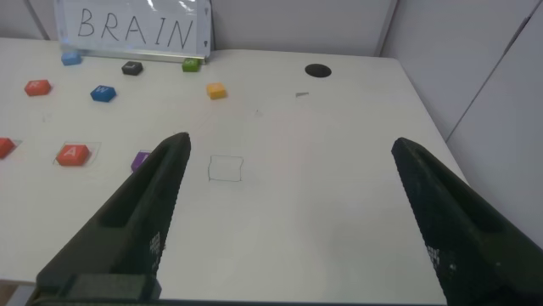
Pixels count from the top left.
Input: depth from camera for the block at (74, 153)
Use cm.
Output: 39.3 cm
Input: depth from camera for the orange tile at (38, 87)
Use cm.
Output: 50.3 cm
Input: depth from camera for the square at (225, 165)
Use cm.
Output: 41.0 cm
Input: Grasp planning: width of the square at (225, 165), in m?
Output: 0.046 m
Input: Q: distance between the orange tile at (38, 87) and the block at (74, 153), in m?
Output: 0.219 m
